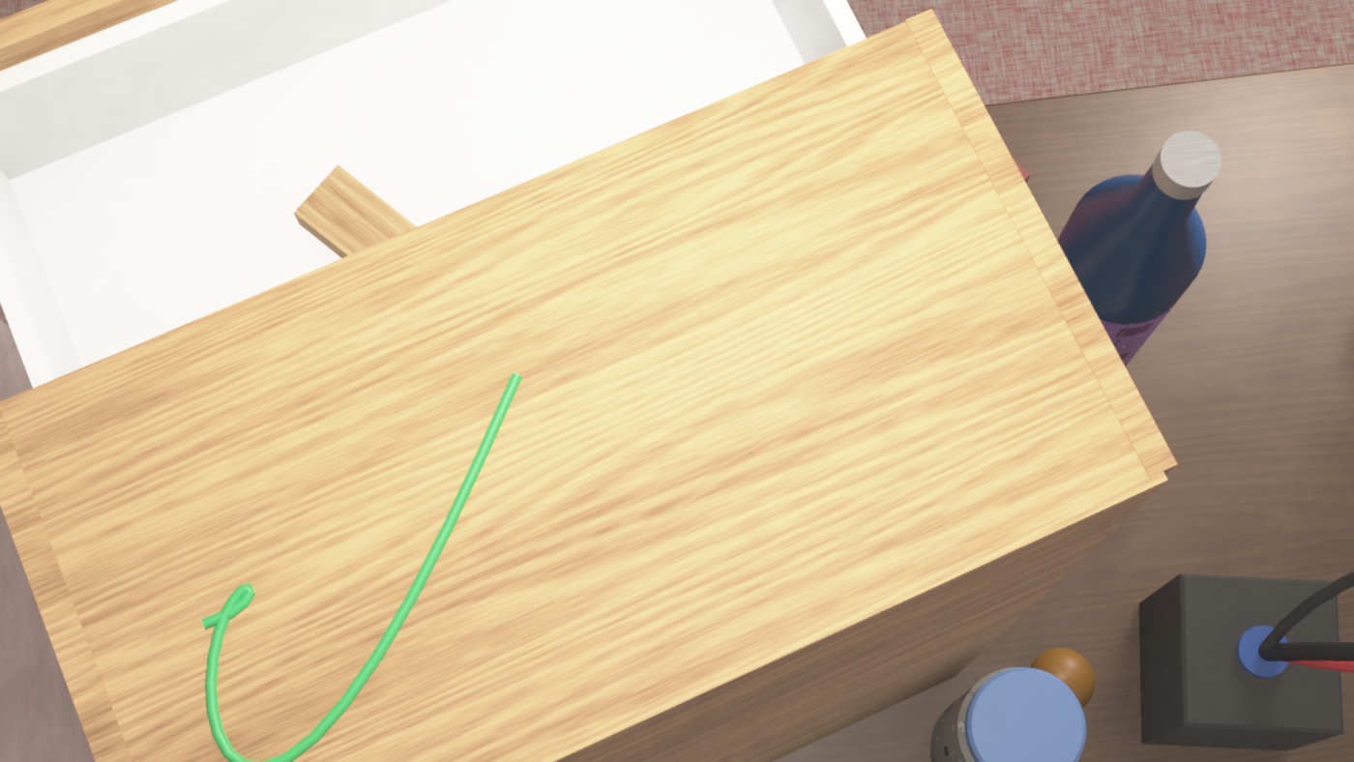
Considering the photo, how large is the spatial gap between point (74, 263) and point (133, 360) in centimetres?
13.6

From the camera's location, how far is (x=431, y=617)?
677 mm

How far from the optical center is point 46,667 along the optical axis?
1503 millimetres

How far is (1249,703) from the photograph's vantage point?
1.094m

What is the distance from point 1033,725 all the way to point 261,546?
51.5 centimetres

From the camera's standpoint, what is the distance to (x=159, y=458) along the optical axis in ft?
2.271

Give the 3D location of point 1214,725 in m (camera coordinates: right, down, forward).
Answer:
(0.297, 0.191, 1.091)

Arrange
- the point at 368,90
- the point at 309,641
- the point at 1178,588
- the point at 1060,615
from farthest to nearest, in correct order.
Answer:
the point at 1060,615
the point at 1178,588
the point at 368,90
the point at 309,641

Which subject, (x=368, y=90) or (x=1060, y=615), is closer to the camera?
(x=368, y=90)

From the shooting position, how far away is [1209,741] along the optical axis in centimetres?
115.7

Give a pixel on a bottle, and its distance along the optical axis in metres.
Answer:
(1142, 239), 1.034 metres

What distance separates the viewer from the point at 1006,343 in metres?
0.705

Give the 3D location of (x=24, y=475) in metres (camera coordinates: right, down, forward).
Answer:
(-0.228, 0.033, 0.690)

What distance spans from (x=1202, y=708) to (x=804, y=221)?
0.508 meters

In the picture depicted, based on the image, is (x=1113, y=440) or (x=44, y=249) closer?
(x=1113, y=440)

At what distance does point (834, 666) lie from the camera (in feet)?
2.599

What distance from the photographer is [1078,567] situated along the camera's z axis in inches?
48.05

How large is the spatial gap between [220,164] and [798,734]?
44.9cm
